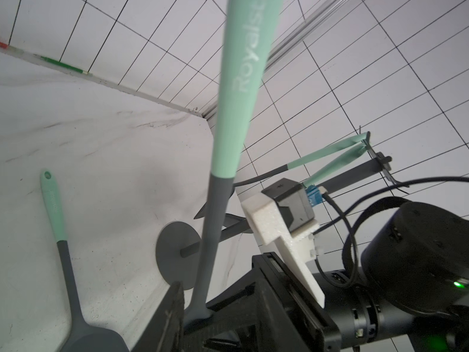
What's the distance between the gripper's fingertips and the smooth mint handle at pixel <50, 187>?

13.2 in.

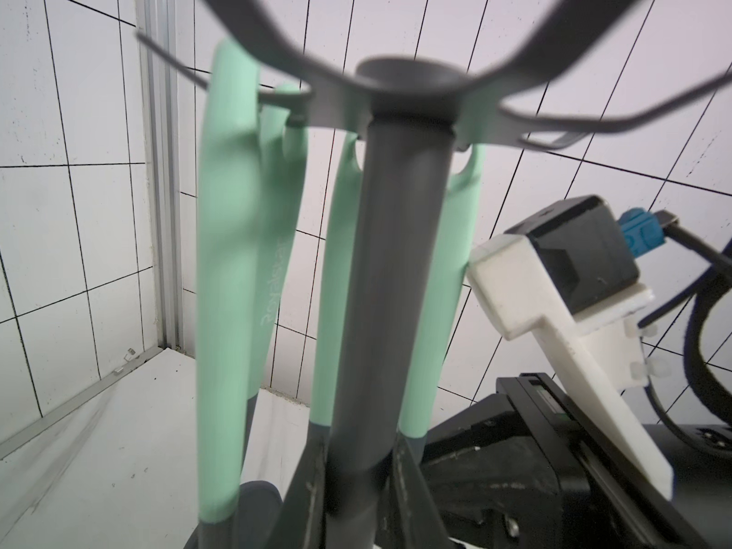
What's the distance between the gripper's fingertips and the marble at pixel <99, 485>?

16.3 in.

